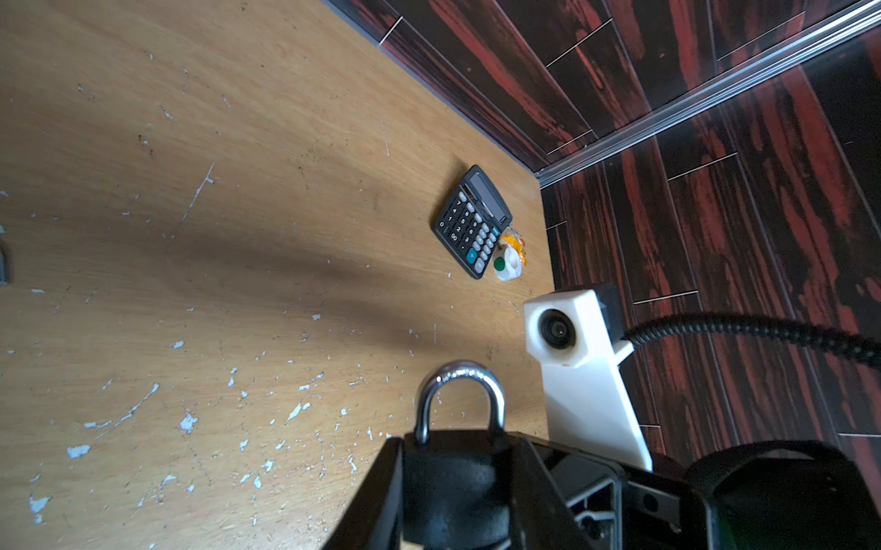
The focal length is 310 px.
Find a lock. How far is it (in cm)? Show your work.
Position in the image: (457, 463)
Opposite edges: (403, 453), (510, 455)
Size in pixels = √((510 - 403)² + (455 - 453)²) = 107 px
Real size ≈ 2.9 cm
Distance = focal length · real size / size in pixels = 310 · 2.9 / 107 = 8.4 cm
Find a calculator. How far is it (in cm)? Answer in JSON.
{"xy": [475, 216], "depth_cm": 50.5}
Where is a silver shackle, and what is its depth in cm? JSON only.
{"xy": [457, 369], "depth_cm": 9.7}
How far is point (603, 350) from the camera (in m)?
0.144
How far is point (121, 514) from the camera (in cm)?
19.0
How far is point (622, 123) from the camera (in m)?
0.697
